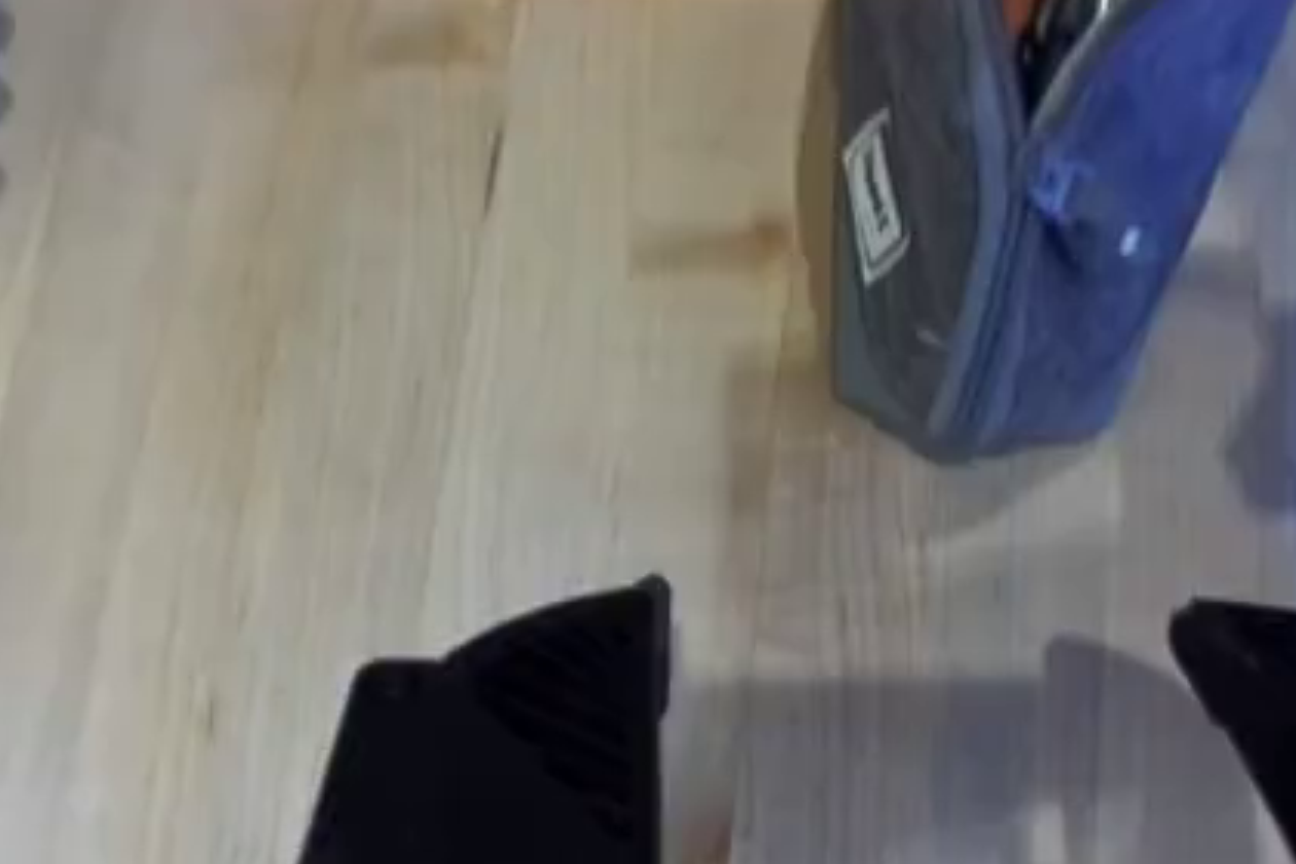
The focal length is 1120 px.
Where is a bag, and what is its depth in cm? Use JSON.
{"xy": [1013, 205], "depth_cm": 23.7}
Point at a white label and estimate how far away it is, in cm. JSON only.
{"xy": [871, 183], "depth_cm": 28.2}
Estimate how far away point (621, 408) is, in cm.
31.7
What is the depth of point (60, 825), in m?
0.304
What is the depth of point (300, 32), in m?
0.353
